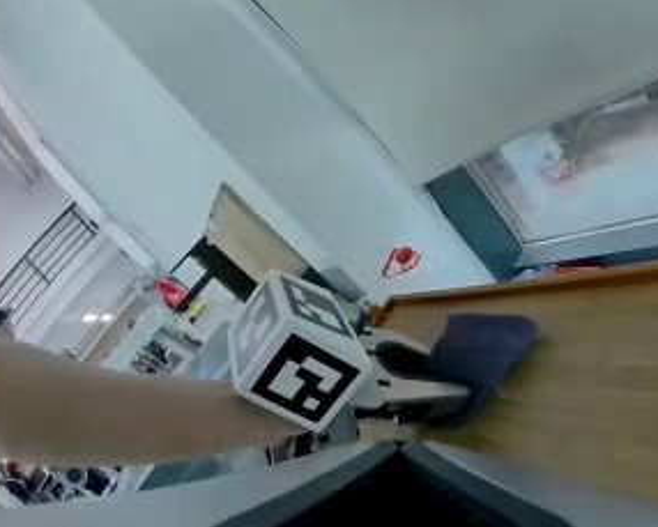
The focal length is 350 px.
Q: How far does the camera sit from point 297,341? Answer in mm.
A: Estimated at 208 millimetres.
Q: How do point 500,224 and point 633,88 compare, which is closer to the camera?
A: point 633,88
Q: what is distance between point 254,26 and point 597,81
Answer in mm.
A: About 575 millimetres apart.
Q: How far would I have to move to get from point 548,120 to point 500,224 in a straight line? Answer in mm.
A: Just about 401 millimetres.
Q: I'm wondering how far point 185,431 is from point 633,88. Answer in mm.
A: approx 536 millimetres
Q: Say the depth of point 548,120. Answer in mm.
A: Depth: 375 millimetres.
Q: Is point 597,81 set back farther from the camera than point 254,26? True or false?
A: false
